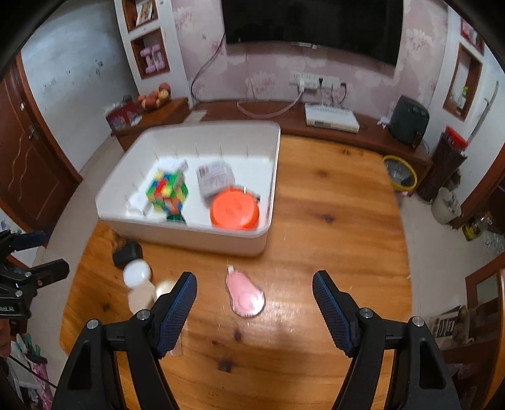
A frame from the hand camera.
the pink brush, width
Measure in centimetres. -> It's about 4.2 centimetres across.
What's the camera depth reading for the pink brush (centimetres)? -> Looks like 24.3 centimetres.
